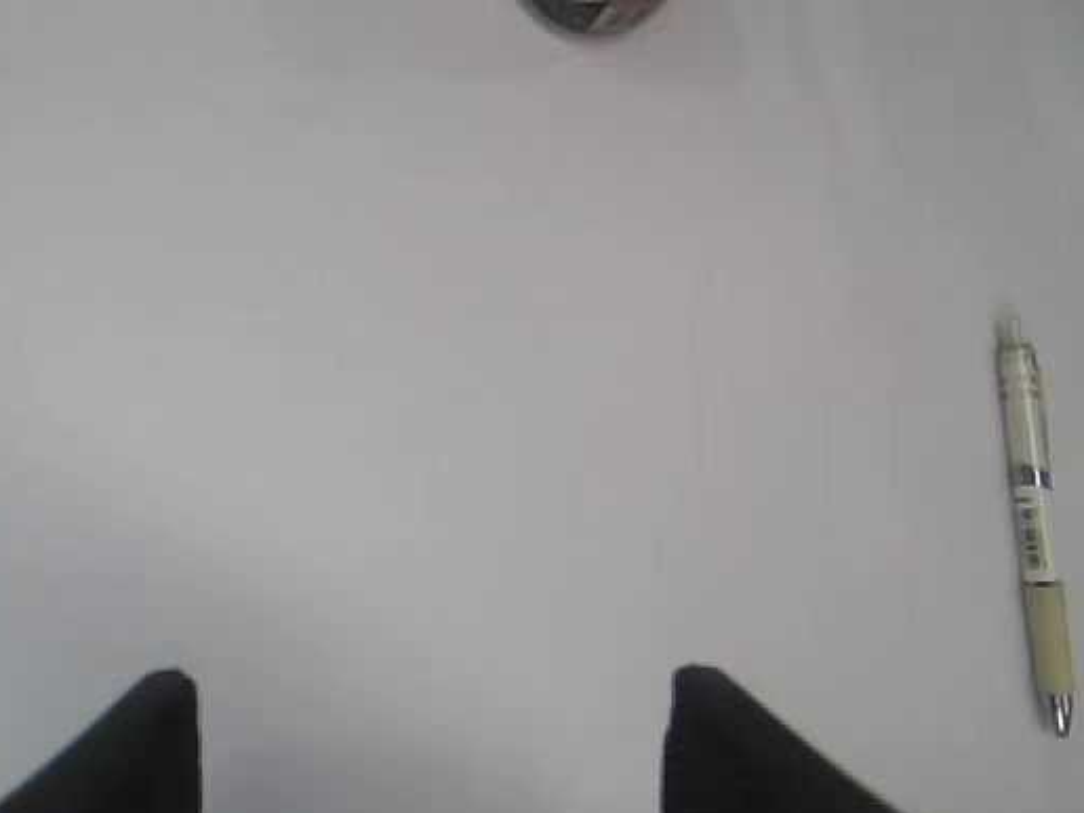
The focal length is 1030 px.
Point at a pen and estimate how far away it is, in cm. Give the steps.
Pixel: (1019, 373)
Endpoints: (1013, 313), (1058, 736)
Apparent size = √((1058 - 1013)² + (736 - 313)²) = 425 px
True size ≈ 14.5 cm
Distance = focal length · true size / apparent size = 1030 · 14.5 / 425 = 35.1 cm
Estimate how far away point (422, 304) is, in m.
0.315
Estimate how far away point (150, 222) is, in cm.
29.9
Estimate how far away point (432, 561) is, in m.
0.311
